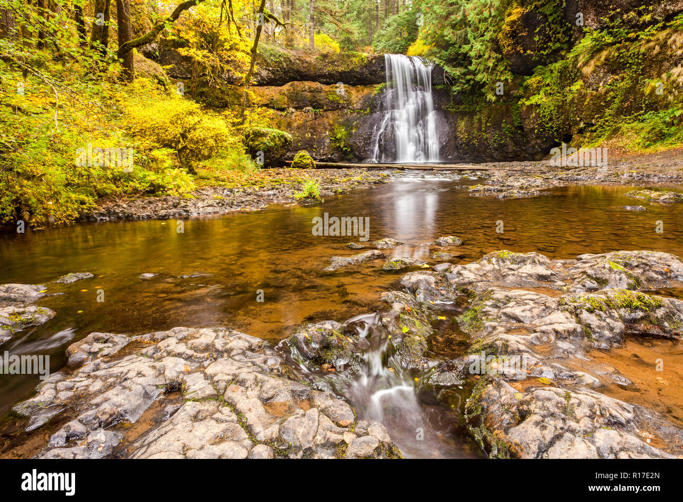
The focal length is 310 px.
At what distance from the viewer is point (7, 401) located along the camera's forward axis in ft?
7.14

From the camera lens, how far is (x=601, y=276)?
3665mm

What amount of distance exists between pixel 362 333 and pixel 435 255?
8.84 ft

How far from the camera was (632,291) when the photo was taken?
295 centimetres

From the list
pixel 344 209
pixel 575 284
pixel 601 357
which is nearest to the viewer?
pixel 601 357

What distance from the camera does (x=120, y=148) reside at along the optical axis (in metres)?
8.62

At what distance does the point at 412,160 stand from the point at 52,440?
26.1 m

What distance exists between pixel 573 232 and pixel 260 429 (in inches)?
272

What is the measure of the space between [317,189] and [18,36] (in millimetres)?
8179

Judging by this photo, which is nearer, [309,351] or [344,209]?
[309,351]

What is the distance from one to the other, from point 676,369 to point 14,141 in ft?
30.7

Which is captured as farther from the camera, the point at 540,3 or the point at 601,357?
the point at 540,3

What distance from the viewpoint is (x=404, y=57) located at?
2583 cm

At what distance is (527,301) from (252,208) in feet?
29.0

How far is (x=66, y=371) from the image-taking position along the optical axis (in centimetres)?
250

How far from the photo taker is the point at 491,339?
8.79 ft

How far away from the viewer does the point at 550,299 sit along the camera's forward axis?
3.14 meters

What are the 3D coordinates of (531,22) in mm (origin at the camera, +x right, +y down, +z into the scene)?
(12827, -15428, 20781)

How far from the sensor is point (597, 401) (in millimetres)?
1847

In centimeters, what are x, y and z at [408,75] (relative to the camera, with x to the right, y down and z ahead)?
(550, -1454, 2541)
